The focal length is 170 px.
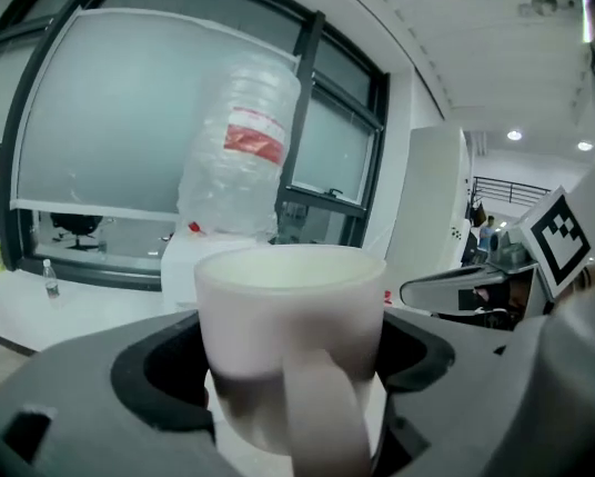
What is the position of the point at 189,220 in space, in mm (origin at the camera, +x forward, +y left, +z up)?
(347, 252, 39)

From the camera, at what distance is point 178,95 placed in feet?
1.803

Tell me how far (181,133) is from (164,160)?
0.158 meters

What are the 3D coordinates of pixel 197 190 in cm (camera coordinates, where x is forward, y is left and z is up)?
(31.4, 21.3, 10.0)

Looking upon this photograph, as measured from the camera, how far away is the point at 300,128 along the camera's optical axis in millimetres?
882

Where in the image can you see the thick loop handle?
[324, 423]

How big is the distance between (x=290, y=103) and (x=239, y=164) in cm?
21.4

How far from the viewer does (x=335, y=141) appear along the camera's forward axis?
114.3 cm

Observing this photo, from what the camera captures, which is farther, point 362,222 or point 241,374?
point 362,222

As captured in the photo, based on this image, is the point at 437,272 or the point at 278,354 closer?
the point at 278,354

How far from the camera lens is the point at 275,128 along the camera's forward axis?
33.8 cm

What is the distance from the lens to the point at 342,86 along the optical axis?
3.646 ft

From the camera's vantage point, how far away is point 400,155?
119.4cm

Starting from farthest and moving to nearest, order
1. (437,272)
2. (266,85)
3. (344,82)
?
(344,82) > (437,272) > (266,85)

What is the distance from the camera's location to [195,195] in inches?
12.49

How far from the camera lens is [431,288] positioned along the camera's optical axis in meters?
0.131

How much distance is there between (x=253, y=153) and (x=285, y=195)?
2.173ft

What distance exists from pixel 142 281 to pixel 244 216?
71.2cm
